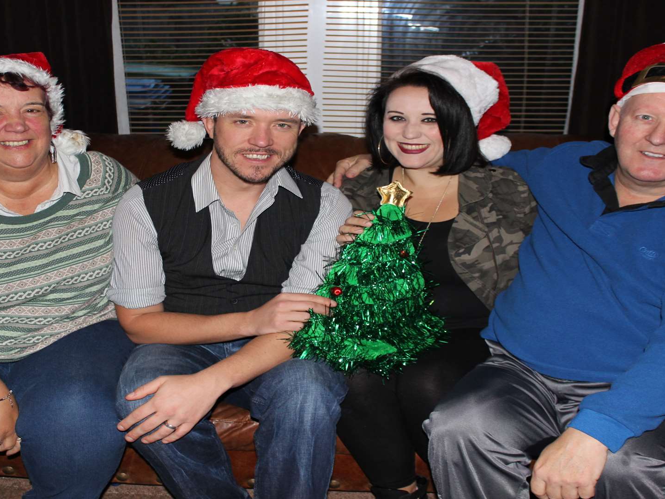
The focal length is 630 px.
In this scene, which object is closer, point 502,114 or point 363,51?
point 502,114

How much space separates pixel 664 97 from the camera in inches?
60.7

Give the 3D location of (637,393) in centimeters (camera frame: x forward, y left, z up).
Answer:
(136, -65, -31)

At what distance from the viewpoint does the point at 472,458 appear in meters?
1.50

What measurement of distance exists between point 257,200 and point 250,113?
0.84 feet

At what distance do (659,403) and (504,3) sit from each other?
2768mm

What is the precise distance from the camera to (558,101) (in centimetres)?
371

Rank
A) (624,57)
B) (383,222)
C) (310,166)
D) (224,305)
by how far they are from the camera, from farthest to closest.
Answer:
(624,57)
(310,166)
(224,305)
(383,222)

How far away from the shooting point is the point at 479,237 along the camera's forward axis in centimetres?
186

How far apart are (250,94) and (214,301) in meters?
0.59

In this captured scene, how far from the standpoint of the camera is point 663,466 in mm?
1403

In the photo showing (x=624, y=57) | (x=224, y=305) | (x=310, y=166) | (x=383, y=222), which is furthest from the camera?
(x=624, y=57)

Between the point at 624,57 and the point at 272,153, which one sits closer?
the point at 272,153

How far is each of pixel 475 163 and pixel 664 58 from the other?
0.58 meters

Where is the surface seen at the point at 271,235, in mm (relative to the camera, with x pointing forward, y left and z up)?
(1806, 176, 41)

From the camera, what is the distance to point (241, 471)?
187 centimetres

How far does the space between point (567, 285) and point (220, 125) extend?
3.37 feet

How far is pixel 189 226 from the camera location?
1.76 metres

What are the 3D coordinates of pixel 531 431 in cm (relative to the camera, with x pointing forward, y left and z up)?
(153, -48, -44)

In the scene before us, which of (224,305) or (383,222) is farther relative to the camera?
(224,305)

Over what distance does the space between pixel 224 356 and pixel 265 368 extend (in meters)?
0.21

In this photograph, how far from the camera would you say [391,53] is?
3.63 m

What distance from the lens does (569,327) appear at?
64.4 inches
